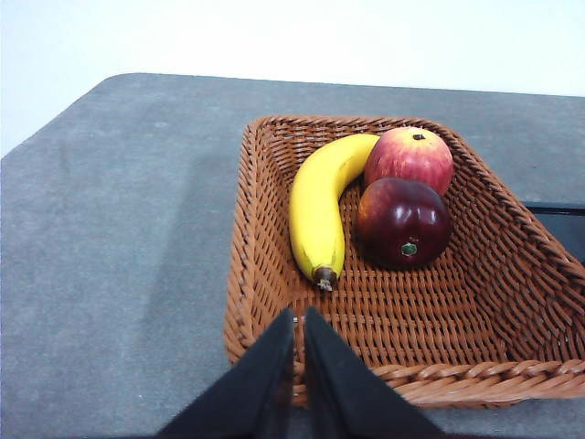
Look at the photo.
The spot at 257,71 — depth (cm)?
68 centimeters
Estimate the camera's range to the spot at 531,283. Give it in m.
0.25 meters
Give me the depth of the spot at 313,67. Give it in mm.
681 millimeters
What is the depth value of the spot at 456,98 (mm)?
665 millimeters
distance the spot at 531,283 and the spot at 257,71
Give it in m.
0.56 meters
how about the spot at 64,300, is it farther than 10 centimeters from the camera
Yes
